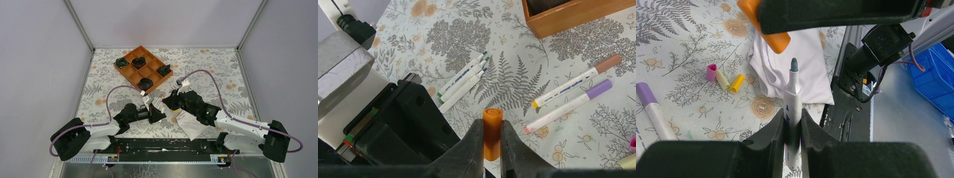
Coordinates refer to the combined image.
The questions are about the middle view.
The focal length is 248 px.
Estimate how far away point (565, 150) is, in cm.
30.4
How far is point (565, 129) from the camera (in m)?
0.312
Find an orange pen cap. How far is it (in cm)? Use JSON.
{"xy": [492, 131], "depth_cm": 14.4}
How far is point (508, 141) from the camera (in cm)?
10.5
